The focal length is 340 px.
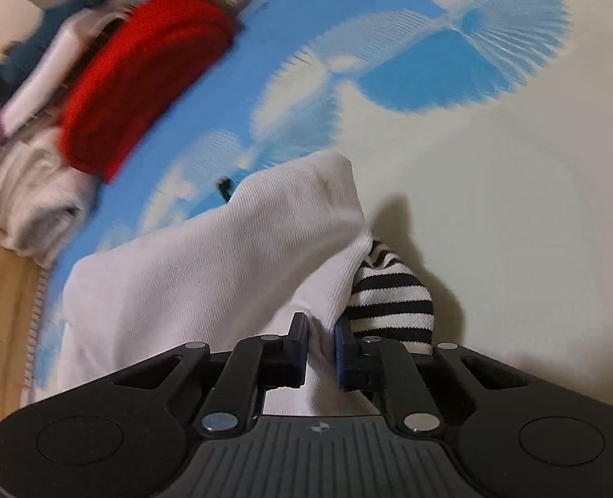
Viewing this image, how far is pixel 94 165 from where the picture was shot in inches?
32.46

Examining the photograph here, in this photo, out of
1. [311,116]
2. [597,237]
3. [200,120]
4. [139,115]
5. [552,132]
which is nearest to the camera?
[597,237]

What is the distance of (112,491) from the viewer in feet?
0.120

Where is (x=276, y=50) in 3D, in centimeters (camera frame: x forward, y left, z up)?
(51.6, 5.4, 33.4)

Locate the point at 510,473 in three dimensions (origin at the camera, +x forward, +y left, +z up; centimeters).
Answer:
(3.9, -3.2, -3.6)

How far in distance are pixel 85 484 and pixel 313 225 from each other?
0.145 metres

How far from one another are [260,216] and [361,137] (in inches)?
7.42

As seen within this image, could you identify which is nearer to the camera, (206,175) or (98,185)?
(206,175)

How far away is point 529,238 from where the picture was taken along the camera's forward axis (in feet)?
0.606

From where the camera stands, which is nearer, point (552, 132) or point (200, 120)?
point (552, 132)

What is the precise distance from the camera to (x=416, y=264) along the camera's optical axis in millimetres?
230

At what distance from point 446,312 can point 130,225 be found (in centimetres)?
61.5

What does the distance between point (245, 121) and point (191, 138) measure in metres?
0.166

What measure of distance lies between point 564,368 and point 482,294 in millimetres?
71

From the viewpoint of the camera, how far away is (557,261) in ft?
0.551

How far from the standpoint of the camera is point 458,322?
0.644 feet

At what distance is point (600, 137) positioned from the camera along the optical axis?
0.167m

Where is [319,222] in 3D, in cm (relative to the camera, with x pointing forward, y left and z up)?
(16.8, -0.6, 1.3)

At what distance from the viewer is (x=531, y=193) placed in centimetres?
19.3

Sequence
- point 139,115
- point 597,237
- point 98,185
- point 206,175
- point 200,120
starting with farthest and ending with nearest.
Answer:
point 98,185 > point 139,115 > point 200,120 > point 206,175 > point 597,237

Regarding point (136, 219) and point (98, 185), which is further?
point (98, 185)

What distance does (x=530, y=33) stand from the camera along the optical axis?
8.99 inches

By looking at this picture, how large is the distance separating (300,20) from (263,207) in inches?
20.46
